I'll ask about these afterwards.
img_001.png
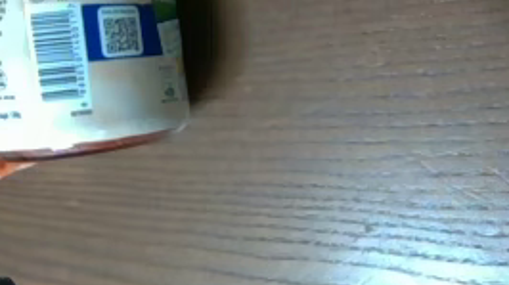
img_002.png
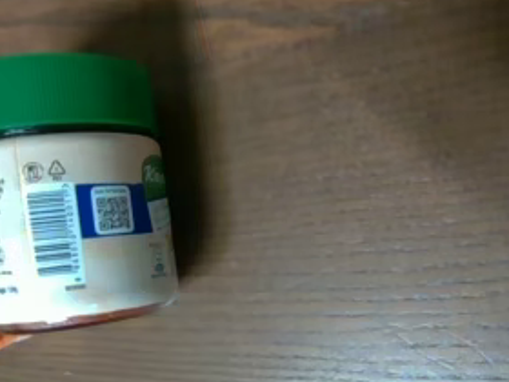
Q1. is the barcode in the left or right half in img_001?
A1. left

